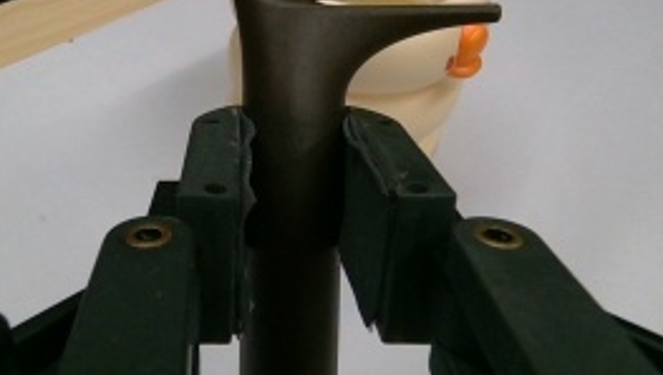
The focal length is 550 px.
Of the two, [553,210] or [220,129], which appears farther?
[553,210]

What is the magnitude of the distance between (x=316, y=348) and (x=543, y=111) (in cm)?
26.5

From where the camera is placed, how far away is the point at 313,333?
104 millimetres

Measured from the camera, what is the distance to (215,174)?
8.1 centimetres

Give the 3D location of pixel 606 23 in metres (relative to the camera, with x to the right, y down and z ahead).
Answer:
(0.192, -0.116, 0.407)

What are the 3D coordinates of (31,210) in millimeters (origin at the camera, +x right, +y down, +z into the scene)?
(-130, 10, 223)

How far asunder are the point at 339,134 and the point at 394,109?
11.3 centimetres

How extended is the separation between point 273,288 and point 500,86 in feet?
0.90

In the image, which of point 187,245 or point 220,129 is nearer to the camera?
point 187,245

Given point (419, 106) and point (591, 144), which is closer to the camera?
point (419, 106)

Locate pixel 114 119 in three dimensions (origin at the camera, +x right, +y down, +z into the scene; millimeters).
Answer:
(-111, -35, 267)

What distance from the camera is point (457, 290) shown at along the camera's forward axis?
7.4 cm

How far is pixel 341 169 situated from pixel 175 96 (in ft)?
0.68

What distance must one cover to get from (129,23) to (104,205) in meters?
0.15

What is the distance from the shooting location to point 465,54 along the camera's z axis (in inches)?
7.89

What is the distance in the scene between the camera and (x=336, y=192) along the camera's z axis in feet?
0.34

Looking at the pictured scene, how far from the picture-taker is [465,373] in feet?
0.24

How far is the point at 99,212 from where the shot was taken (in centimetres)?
22.9

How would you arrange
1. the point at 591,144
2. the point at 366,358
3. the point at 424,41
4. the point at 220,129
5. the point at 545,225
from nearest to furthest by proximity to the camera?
the point at 220,129 → the point at 424,41 → the point at 366,358 → the point at 545,225 → the point at 591,144

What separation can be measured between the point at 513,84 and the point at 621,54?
9.5 cm

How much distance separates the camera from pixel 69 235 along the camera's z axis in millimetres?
219

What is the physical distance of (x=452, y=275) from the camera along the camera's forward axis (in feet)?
0.25

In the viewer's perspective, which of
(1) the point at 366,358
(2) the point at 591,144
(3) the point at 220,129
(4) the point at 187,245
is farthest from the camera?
(2) the point at 591,144
